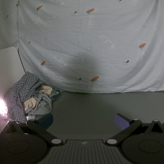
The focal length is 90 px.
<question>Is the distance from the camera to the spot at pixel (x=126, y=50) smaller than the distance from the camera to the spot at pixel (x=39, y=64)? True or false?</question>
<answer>True</answer>
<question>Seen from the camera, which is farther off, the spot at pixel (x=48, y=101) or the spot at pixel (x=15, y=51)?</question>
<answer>spot at pixel (x=15, y=51)</answer>
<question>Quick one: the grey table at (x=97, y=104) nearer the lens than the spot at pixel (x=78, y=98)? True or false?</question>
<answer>True</answer>
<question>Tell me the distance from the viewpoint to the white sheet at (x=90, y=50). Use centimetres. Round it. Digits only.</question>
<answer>65</answer>
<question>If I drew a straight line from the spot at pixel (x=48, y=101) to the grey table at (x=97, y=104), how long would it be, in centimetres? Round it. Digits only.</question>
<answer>36</answer>
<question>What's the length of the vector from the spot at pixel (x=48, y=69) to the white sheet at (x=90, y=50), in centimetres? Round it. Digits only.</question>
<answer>39</answer>
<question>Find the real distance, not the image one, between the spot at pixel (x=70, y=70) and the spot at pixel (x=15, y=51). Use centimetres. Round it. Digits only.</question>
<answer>65</answer>
